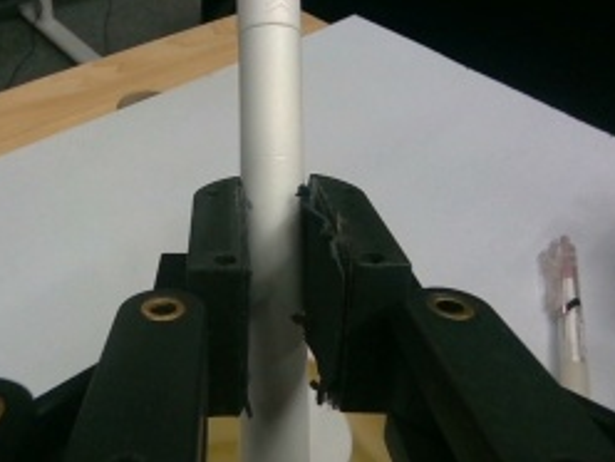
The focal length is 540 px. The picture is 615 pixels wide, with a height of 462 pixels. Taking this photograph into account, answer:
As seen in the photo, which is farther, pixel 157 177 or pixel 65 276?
pixel 157 177

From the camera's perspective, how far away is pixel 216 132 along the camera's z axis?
1.204 feet

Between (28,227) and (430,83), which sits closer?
(28,227)

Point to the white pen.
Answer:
(271,157)

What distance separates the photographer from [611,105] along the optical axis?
74.4cm

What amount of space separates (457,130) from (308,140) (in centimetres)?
12.0

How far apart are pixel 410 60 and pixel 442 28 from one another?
44.7cm

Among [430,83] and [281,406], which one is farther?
[430,83]

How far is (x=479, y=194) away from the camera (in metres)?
0.38

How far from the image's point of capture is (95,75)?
16.69 inches

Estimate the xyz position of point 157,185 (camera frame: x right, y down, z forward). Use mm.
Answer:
(-92, -28, 319)

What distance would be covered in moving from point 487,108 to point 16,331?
386 mm

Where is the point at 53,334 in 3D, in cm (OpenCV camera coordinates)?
(-11.7, 4.8, 23.6)

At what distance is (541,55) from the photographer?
78.6 cm

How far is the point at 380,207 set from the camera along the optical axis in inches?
13.65

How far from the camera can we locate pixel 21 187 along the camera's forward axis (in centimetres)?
29.4

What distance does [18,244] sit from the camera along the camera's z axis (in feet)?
0.87

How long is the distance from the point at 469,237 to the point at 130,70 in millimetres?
300
